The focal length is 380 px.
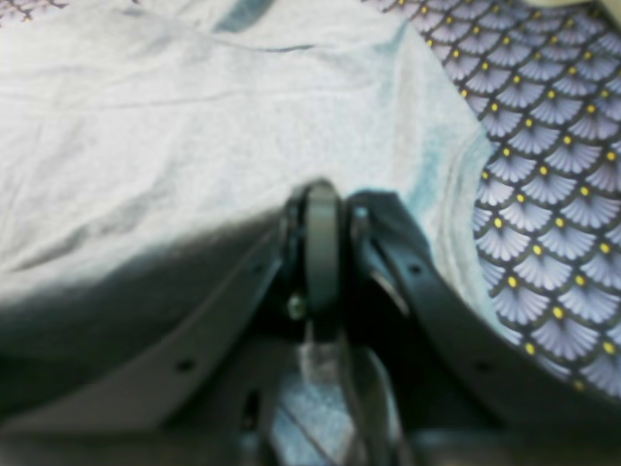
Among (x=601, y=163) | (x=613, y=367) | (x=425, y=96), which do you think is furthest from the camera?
(x=425, y=96)

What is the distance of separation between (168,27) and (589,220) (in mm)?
392

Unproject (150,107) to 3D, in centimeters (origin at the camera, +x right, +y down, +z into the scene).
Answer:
(-13.3, -10.5, 32.7)

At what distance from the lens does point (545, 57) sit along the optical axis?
0.29 metres

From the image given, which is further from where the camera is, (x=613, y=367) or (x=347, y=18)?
(x=347, y=18)

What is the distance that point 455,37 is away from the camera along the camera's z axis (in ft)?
1.06

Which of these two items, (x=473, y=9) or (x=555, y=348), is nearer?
(x=555, y=348)

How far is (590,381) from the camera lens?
194 mm

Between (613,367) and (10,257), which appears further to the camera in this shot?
(10,257)

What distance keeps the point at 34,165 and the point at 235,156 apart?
0.556 feet

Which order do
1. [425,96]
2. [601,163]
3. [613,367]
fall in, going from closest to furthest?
[613,367] → [601,163] → [425,96]

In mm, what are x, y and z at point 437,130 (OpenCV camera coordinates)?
(98, -79, 284)

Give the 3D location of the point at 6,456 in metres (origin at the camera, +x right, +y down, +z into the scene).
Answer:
(-0.031, 0.022, 0.040)

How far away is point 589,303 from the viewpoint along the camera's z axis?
0.21m

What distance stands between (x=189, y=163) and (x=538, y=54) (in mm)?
296

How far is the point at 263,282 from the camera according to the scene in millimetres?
82

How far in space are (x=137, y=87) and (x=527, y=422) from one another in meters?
0.38

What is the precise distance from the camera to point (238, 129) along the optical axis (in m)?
0.31

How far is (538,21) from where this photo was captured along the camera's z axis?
317 mm

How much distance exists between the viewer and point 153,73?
34.6 centimetres

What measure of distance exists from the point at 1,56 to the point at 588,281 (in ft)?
1.79

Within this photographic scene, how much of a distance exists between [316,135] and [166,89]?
0.14 metres

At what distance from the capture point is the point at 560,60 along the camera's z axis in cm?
28.9
